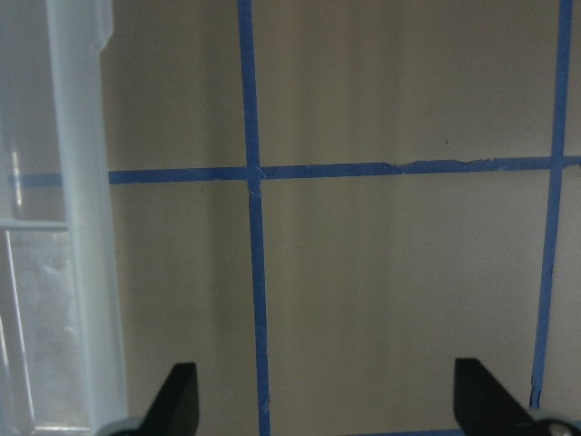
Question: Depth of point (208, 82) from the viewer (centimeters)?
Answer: roughly 31.1 centimeters

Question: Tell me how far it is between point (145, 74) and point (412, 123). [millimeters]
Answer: roughly 203 millimeters

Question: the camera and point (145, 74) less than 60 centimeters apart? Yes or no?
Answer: yes

